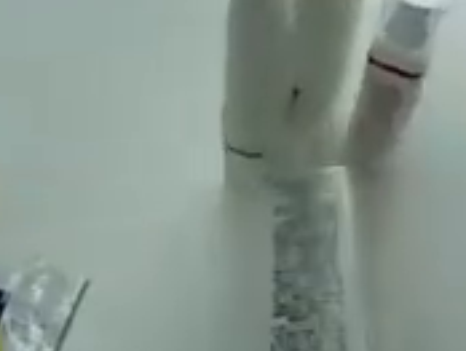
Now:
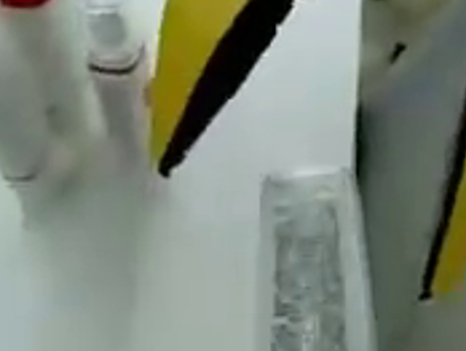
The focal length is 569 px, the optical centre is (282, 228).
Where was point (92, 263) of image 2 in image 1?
hidden
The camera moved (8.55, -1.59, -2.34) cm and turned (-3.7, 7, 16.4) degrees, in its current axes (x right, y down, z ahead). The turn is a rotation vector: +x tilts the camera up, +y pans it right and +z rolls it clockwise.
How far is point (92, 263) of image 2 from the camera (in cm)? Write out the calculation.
In image 1: hidden, so can't triangulate
Depth ~ 31.6 cm
